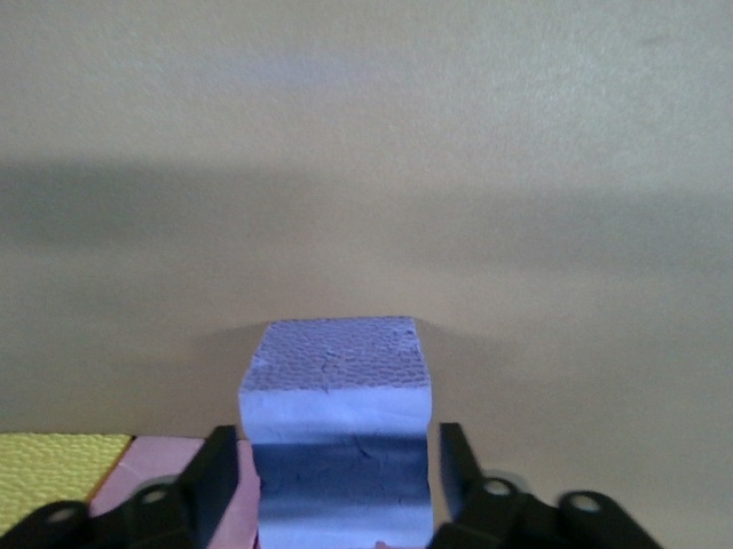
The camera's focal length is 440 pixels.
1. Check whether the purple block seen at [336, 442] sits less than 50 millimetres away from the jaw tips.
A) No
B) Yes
B
